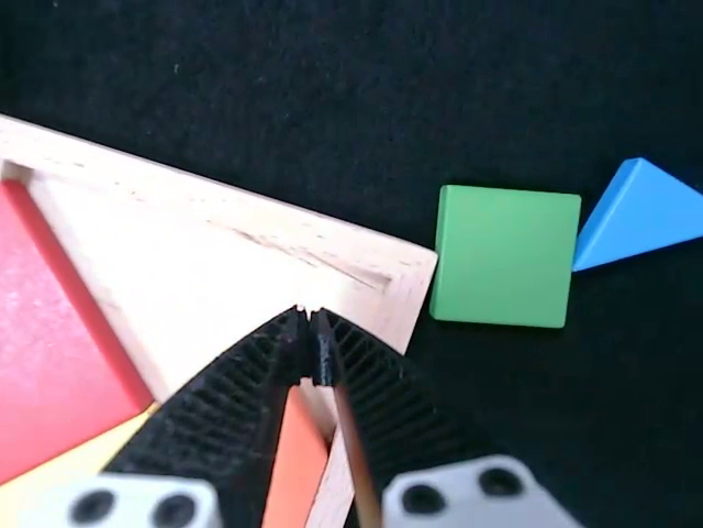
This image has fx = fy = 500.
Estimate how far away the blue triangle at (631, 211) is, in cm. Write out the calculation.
Actual size ~ 2.4 cm
Opposite edges: (619, 166), (643, 252)
Apparent size = sqrt((643 - 619)**2 + (252 - 166)**2) = 89 px
Depth = focal length * actual size / apparent size = 500 * 2.4 / 89 = 13.5 cm
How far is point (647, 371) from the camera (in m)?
0.146
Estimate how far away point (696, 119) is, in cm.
13.8
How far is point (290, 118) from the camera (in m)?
0.134
